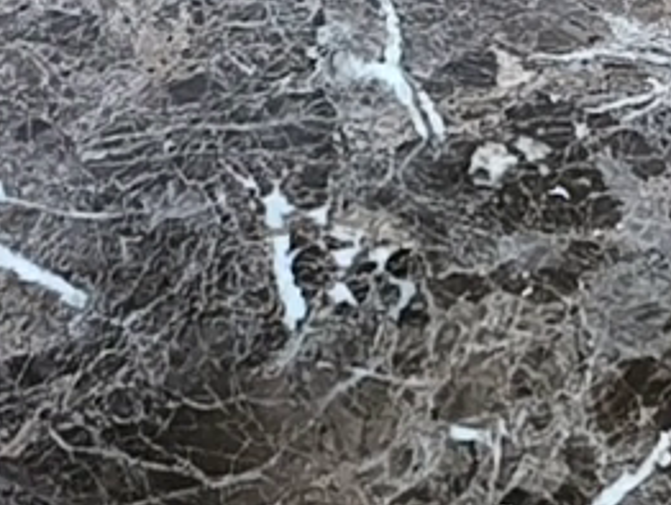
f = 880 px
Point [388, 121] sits 26 centimeters from the camera.
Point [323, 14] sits 27 centimeters from the camera.
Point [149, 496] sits 20 centimeters from the camera.
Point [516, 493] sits 22 centimeters from the camera.
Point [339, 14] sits 27 centimeters from the camera.
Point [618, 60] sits 28 centimeters from the camera.
